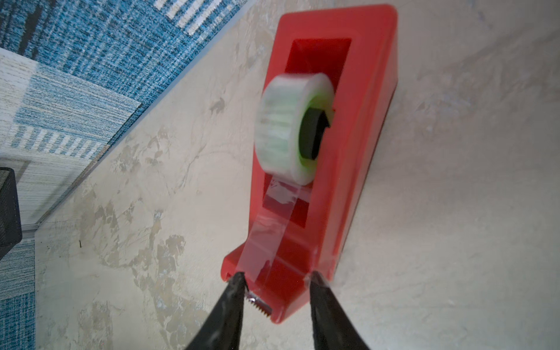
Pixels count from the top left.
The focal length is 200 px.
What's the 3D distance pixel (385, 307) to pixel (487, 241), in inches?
About 2.7 in apart.
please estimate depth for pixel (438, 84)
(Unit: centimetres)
12.7 cm, roughly.
